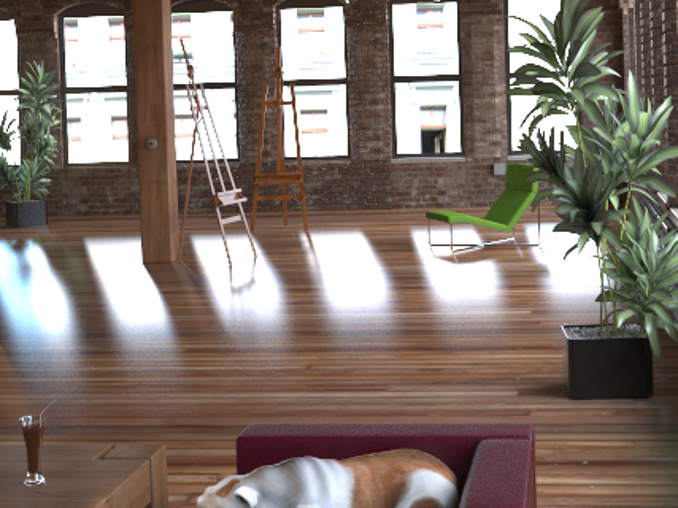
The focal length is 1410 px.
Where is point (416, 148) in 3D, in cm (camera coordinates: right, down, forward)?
(100, -136, 1806)

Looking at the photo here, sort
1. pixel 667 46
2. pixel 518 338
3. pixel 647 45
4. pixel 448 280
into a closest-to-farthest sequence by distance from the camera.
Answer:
pixel 518 338, pixel 667 46, pixel 448 280, pixel 647 45

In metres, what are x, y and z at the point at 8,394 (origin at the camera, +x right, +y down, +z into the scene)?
(-1.79, 0.75, 7.82)

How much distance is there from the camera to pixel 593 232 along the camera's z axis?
7.01 m

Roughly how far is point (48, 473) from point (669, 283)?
3.87 m

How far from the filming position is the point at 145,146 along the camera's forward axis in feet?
44.2

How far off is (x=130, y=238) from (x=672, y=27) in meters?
7.92

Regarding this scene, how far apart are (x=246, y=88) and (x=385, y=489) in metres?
14.7

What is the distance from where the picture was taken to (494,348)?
857 centimetres

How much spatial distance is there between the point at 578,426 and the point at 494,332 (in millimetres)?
2544

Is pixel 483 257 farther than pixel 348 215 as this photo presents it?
No

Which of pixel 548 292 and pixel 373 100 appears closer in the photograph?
pixel 548 292

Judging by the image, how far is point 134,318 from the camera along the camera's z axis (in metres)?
10.3

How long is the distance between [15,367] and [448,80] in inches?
406

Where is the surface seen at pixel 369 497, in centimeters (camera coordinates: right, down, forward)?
(8, 63, 376)

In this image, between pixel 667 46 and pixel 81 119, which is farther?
pixel 81 119

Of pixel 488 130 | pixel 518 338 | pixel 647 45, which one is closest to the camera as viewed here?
pixel 518 338

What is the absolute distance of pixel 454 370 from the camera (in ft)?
26.1

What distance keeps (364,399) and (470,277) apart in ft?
14.9

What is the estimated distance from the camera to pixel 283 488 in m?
3.70

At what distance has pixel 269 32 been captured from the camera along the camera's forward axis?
18064 millimetres

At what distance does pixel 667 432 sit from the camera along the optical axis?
21.0 ft

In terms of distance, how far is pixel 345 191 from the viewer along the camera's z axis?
1812 centimetres
